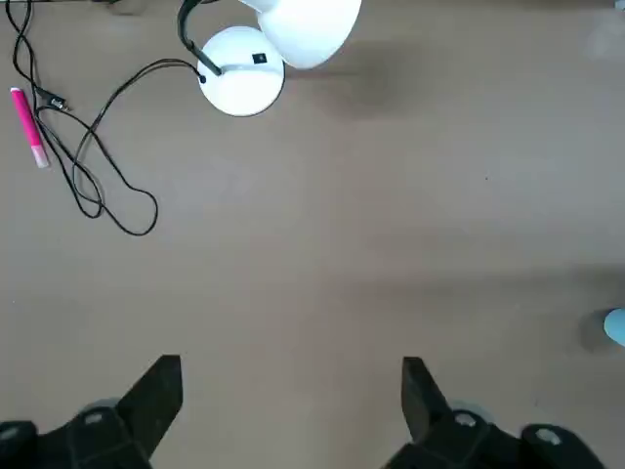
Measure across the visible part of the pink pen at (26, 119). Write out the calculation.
Physical span ≈ 13.1 cm
Endpoints: (15, 87), (44, 167)
Span in pixels = √((44 - 15)² + (167 - 87)²) = 85 px
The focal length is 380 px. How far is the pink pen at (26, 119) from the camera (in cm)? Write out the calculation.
Depth = focal length · physical span / span in pixels = 380 · 13.1 / 85 = 58.6 cm
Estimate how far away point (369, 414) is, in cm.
66.4
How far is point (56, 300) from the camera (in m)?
0.653
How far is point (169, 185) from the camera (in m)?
0.631
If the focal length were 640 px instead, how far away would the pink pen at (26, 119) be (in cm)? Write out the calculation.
Depth = focal length · physical span / span in pixels = 640 · 13.1 / 85 = 98.6 cm
